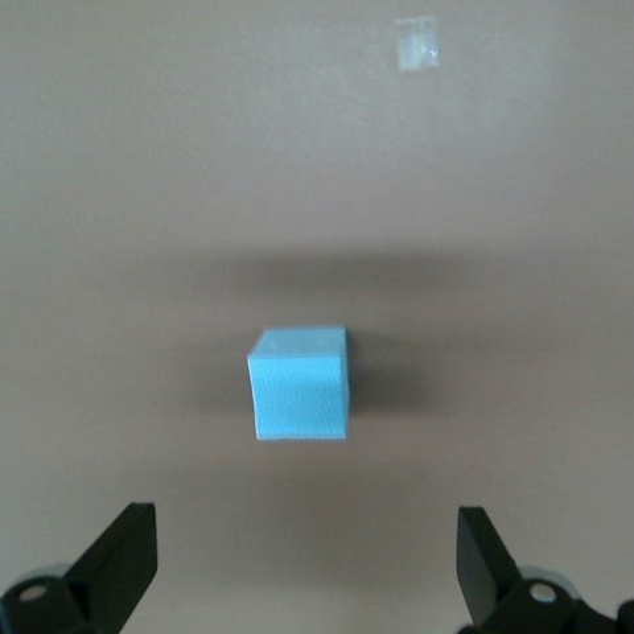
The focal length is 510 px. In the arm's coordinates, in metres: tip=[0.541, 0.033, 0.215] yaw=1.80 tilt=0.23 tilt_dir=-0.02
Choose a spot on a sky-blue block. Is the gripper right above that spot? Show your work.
Sky-blue block: pixel (297, 363)
Where the gripper would land: (336, 355)
Error right in the image: about -0.022 m
Error up in the image: about -0.003 m
Image right, in the arm's axes = (cos(yaw), sin(yaw)) = (cos(1.80), sin(1.80)) = (-0.227, 0.974)
Image up, in the arm's axes = (-sin(yaw), cos(yaw)) = (-0.974, -0.227)
Move = error right * image right + error up * image up = -0.022 * (-0.227, 0.974) + (-0.003) * (-0.974, -0.227) = (0.008, -0.021) m
Target = tip + move = (0.541, 0.033) + (0.008, -0.021) = (0.549, 0.012) m
Length of the move = sqrt(0.008^2 + (-0.021)^2) = 0.022 m
Lined up (within 0.02 m)? 0.022 >= 0.02, so no
